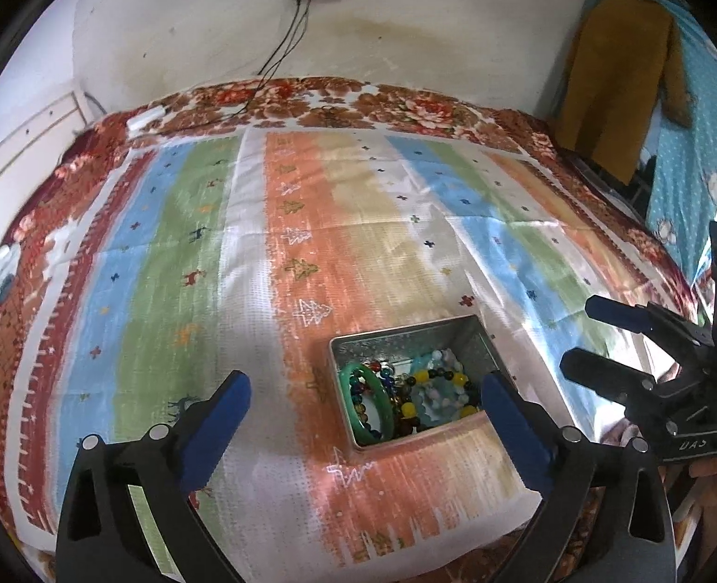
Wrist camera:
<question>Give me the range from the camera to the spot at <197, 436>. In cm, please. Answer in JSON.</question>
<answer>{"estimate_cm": 6.7}</answer>
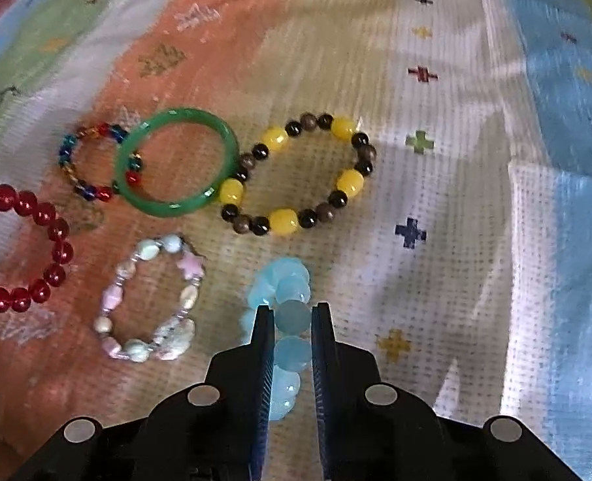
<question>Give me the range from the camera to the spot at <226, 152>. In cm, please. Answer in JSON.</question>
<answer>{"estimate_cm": 22.2}</answer>
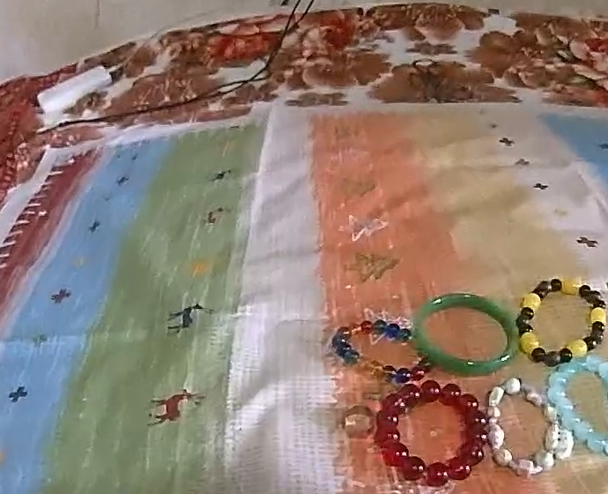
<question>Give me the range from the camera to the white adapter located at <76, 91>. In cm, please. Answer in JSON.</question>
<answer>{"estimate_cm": 93.1}</answer>
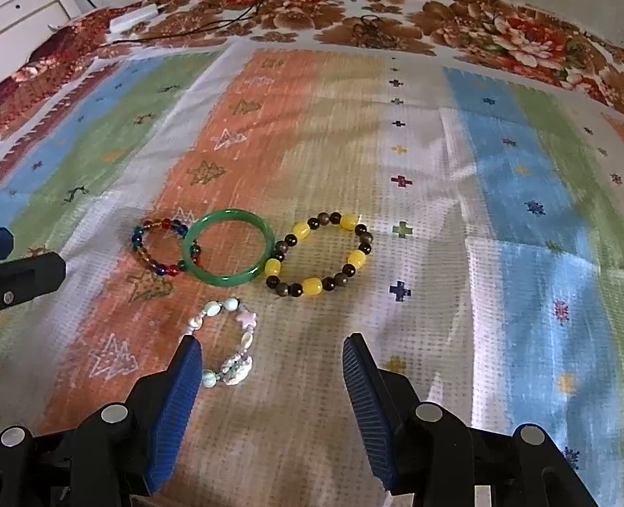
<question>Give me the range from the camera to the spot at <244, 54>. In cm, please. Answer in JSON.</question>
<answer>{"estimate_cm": 54.4}</answer>
